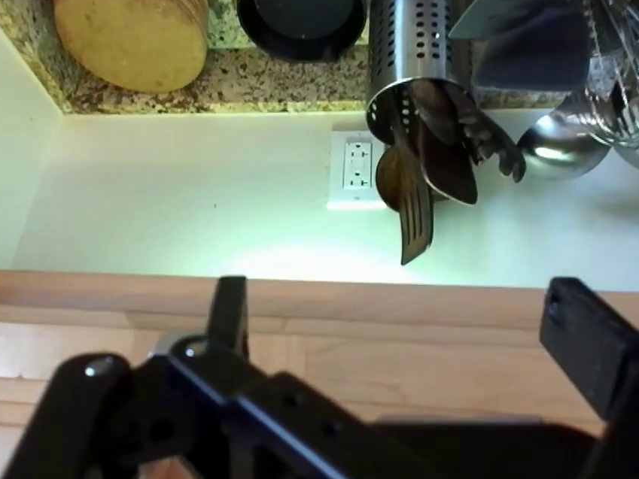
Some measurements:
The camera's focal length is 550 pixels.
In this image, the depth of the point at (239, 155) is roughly 27.8 inches.
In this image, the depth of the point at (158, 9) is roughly 24.4 inches.
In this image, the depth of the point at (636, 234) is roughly 23.9 inches.
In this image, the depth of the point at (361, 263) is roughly 24.3 inches.
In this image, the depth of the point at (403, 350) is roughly 9.2 inches.
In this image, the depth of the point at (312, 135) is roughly 27.9 inches.
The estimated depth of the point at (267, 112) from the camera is 28.9 inches.
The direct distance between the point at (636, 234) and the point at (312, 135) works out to 15.1 inches.
